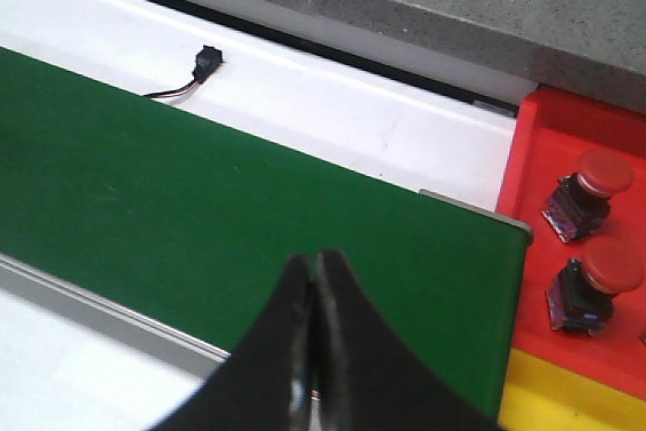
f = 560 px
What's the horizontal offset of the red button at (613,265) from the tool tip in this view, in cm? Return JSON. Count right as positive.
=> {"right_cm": 18.0}
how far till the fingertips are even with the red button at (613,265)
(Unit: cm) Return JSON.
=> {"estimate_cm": 20.2}
